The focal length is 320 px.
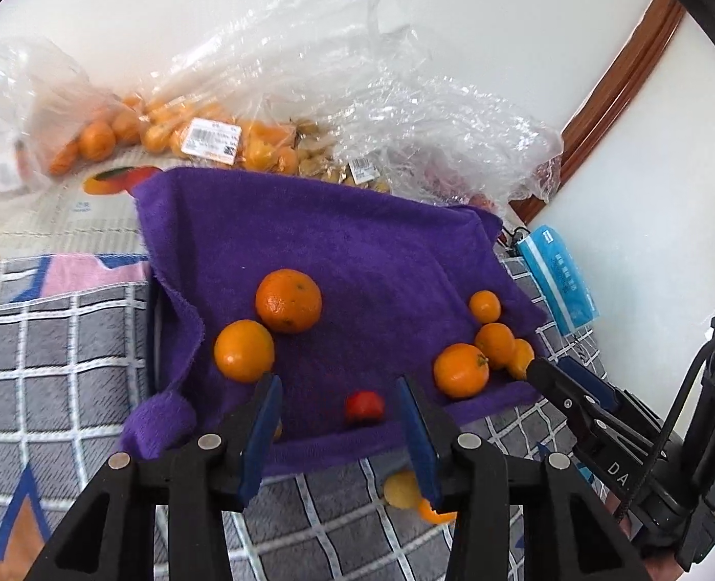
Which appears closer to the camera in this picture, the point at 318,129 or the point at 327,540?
the point at 327,540

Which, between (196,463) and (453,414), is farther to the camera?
(453,414)

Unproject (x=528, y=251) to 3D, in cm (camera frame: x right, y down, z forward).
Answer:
(25.3, -5.8, 41.3)

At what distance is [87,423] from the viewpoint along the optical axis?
4.29 inches

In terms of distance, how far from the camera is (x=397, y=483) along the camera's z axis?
0.164 metres

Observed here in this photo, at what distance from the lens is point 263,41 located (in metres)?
0.214

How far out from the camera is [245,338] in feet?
0.511

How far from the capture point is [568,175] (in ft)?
1.776

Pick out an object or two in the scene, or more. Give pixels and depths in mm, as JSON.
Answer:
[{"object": "small red fruit", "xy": [364, 406], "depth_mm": 173}, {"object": "blue tissue pack", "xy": [556, 273], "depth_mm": 378}, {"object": "purple towel", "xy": [344, 253], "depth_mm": 268}]

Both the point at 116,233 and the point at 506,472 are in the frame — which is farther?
the point at 116,233

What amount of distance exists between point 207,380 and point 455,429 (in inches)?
5.31

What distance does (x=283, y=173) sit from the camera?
29.0 centimetres

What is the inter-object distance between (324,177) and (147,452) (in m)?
0.280

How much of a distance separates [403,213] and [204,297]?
211 millimetres

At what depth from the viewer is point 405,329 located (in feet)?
0.814

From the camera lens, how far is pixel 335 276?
0.813ft

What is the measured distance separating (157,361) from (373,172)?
265mm

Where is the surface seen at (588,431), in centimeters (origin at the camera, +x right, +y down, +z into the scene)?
(10.9, 6.4, 10.6)
